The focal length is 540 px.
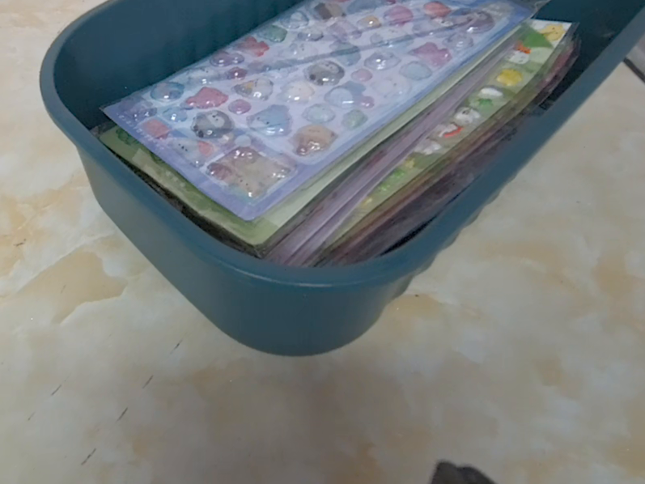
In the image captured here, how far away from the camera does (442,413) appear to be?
205 mm

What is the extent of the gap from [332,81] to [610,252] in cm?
12.9

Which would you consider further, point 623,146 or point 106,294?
point 623,146

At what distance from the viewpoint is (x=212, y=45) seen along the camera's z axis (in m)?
0.276

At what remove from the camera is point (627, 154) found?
29.9 cm

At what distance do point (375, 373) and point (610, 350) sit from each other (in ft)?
0.276

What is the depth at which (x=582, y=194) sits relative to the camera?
279mm

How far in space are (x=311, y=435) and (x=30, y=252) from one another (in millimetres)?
136

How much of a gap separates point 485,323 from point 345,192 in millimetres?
70

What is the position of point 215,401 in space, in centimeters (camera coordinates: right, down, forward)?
(-3.9, 5.2, 19.3)

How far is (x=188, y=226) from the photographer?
15.9 cm

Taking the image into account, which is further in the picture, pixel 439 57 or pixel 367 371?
pixel 439 57

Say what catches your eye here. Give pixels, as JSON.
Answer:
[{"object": "storage box", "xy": [256, 303]}]

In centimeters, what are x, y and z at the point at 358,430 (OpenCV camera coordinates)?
(0.9, 5.8, 19.6)

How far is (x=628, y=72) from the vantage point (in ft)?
1.124

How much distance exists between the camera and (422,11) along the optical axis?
29.1 cm

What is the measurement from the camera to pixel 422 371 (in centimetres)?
21.3

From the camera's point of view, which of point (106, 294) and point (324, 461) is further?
point (106, 294)
